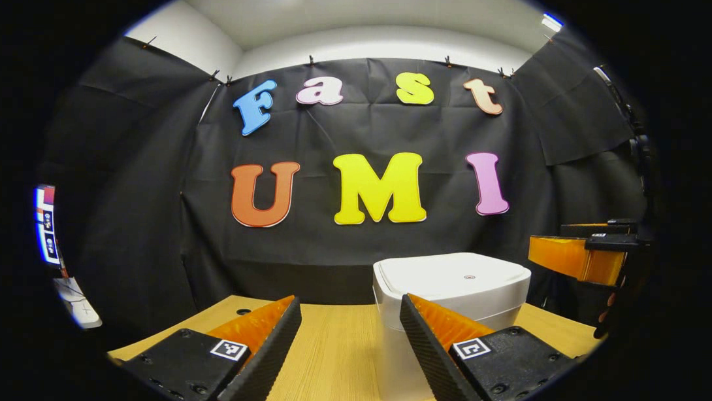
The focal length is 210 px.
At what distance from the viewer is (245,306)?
56.2 cm

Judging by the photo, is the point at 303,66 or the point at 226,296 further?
the point at 303,66

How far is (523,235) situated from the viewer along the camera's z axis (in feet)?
2.14

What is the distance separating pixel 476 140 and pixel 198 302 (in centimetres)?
146.7

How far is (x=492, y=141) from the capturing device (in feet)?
2.45

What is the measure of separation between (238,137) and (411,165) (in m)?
0.79

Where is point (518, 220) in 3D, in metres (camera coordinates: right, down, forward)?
(0.679, 0.082, 0.674)

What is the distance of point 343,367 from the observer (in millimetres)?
299

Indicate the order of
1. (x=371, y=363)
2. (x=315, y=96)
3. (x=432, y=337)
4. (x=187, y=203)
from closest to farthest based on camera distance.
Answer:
(x=432, y=337), (x=371, y=363), (x=187, y=203), (x=315, y=96)

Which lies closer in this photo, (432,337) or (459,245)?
(432,337)

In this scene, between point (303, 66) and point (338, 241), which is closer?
point (338, 241)

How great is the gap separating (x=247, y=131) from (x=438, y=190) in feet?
2.91

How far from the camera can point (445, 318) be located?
101 mm

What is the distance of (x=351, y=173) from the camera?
0.79 m

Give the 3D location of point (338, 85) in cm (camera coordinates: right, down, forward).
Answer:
(-8.3, -64.1, 87.6)

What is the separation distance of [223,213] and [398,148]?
77.3 cm

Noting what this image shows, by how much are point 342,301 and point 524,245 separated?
0.79m

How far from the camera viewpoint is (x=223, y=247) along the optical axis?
2.245 feet

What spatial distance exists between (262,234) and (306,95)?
2.432 feet

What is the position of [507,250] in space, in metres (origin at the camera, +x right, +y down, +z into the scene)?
(0.627, 0.226, 0.672)

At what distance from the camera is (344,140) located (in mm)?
821

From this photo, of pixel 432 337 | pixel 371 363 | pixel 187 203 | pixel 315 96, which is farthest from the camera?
pixel 315 96

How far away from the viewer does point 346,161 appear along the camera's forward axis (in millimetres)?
795
